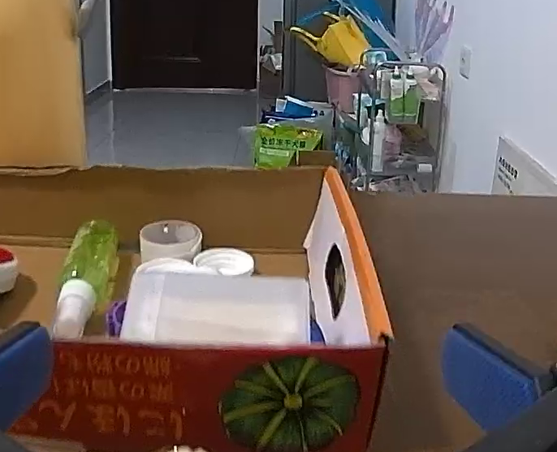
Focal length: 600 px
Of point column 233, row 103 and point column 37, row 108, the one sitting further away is point column 233, row 103.
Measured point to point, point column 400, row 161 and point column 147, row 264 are 1.78 m apart.
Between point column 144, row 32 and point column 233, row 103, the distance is 0.96 m.
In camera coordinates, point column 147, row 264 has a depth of 0.41 m.
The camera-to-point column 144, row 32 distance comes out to 4.49 m.
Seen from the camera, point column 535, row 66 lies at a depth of 1.26 m.
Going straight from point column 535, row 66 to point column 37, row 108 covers 1.15 m.
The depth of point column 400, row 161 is 2.09 m.
